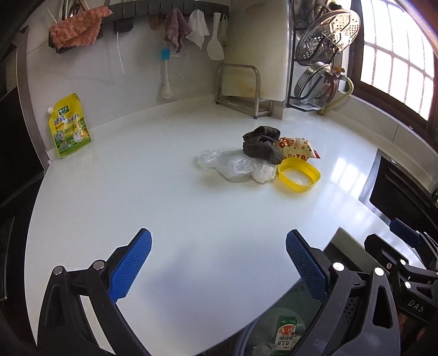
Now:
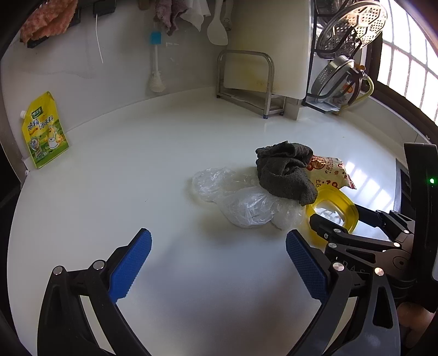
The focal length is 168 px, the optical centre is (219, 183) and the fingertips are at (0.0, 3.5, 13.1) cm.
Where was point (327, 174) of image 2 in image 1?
[296, 149]
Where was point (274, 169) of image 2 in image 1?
[252, 142]
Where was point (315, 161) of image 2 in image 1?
[286, 141]
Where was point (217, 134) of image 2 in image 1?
[216, 129]
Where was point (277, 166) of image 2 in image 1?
[254, 140]
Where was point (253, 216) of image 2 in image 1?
[238, 169]
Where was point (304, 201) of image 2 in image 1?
[272, 160]
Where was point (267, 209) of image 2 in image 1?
[247, 165]
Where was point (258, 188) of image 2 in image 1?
[242, 155]
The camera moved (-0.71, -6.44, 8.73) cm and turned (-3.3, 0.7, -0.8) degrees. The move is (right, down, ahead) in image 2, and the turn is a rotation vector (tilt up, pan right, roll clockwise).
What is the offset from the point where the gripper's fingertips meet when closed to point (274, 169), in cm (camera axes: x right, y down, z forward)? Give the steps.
In image 1: (252, 142)
Lens distortion: small
Corrected for the turn = (252, 142) rotated by (3.3, -0.7, 0.8) degrees = (251, 132)
Shift in y = 132 − 169 = -37 px
Pixels from centre = 132 − 183 = -51 px
Depth = (focal length × move down − pixels from centre × move ahead) / shift = (168 × (-6.44) − (-51) × 8.73) / (-37) = (-1081.92 − (-445.23)) / (-37) = -636.69 / (-37) = 17.2 cm
Right of the camera ≈ 5.9 cm
Down from the camera ≈ -1.5 cm
From the fingertips = (right, down, depth) − fingertips = (5.9, -1.5, 17.2) − (0.0, 3.5, 13.1) = (5.9, -5.0, 4.1) cm
Is that point where the fingertips would close? no
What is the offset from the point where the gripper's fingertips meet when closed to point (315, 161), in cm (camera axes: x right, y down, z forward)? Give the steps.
In image 1: (286, 141)
Lens distortion: too large to triangulate
Depth ≈ 19.8 cm
Right of the camera ≈ 13.0 cm
Down from the camera ≈ -2.9 cm
From the fingertips = (right, down, depth) − fingertips = (13.0, -2.9, 19.8) − (0.0, 3.5, 13.1) = (13.0, -6.4, 6.7) cm
Is that point where the fingertips would close? no
